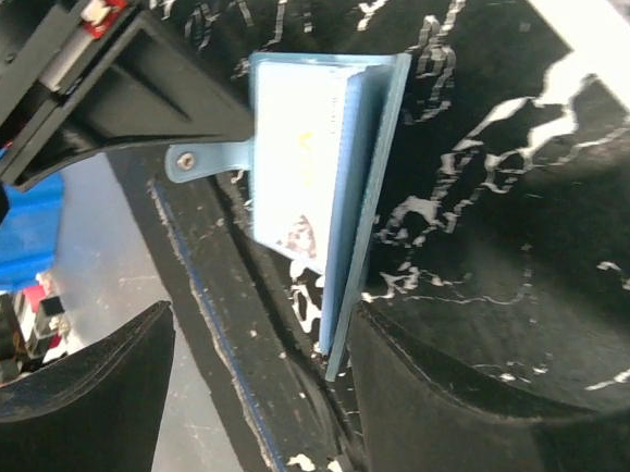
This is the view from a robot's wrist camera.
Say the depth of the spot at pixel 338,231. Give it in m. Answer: ~0.191m.
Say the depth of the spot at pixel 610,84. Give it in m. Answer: ~0.107m.
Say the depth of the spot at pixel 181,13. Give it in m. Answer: ~0.287m.
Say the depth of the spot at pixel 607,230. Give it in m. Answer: ~0.153m.
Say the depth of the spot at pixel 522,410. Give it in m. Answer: ~0.068m.
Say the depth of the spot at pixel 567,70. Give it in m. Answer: ~0.151m.
